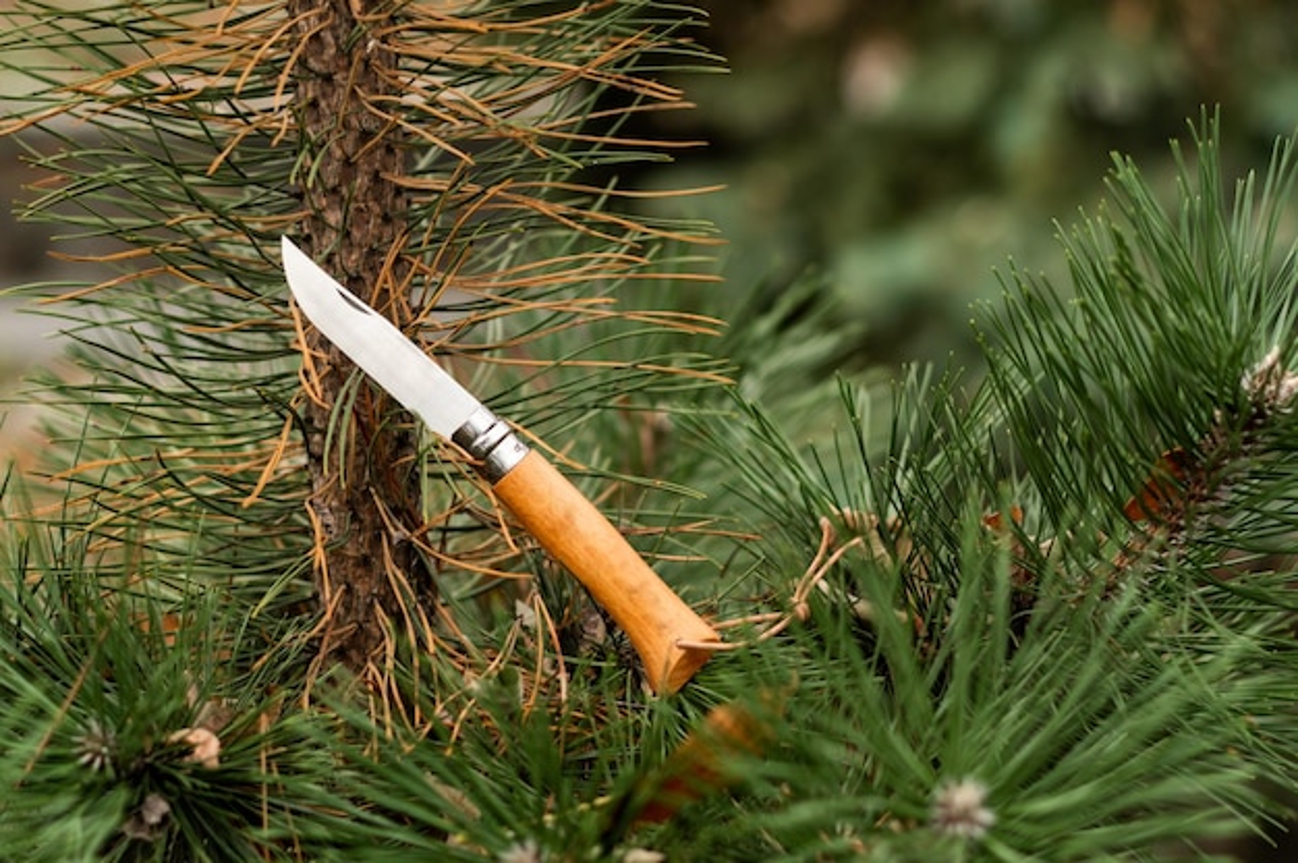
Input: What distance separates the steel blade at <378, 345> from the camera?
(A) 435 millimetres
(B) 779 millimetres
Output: (B)
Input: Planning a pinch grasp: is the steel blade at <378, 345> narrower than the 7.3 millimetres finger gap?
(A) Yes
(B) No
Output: (B)
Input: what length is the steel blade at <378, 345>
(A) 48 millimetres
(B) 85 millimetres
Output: (B)
